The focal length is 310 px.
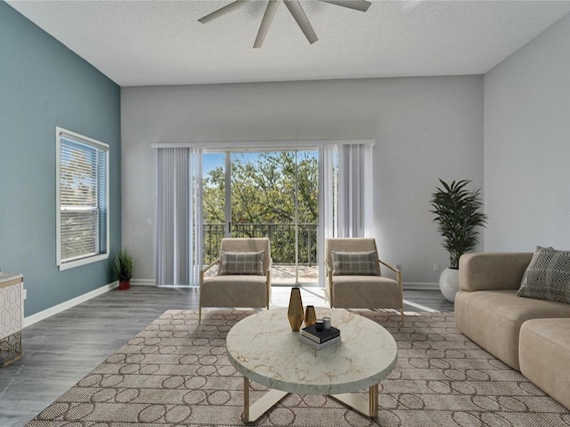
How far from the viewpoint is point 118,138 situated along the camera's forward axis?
193 inches

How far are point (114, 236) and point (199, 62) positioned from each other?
288 cm

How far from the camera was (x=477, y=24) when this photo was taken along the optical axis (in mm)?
3394

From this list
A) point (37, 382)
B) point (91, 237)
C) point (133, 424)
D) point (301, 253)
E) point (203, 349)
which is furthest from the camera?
point (301, 253)

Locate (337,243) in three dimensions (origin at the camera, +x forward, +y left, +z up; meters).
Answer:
(3.99, -0.67, -0.38)

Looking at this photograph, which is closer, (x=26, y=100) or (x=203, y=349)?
(x=203, y=349)

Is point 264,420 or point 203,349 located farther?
point 203,349

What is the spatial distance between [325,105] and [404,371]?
3780 mm

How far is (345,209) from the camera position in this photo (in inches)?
183

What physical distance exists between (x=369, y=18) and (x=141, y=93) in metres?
3.61

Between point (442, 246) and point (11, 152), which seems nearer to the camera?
point (11, 152)

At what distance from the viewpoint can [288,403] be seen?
6.11 ft

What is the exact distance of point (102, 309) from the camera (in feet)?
12.2

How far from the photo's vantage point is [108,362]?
2.36 m

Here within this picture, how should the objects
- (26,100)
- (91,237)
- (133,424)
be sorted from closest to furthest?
1. (133,424)
2. (26,100)
3. (91,237)

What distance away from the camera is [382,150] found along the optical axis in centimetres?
477

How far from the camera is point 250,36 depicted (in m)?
3.54

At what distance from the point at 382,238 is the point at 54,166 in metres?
4.43

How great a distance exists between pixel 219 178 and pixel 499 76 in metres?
4.26

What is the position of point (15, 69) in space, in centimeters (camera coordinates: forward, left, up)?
(303, 268, 143)

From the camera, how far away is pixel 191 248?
4.79 m

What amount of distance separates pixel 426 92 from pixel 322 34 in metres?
2.10

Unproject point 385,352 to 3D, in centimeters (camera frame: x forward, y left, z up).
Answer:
(169, -55, -75)
